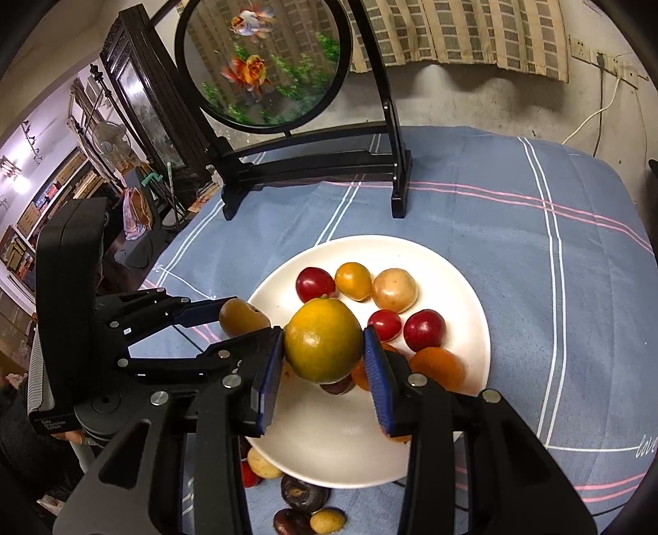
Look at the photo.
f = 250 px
The distance from the camera to the point at (519, 279) comes out to 20.9 cm.
Between the point at (461, 101) and the yellow-green citrus near (323, 340), the one closer to the camera is the yellow-green citrus near (323, 340).
From where the picture was taken, the point at (124, 302) is about 13.5 cm away.
In this image, the depth of the point at (377, 269) is roughly 27.6 cm.
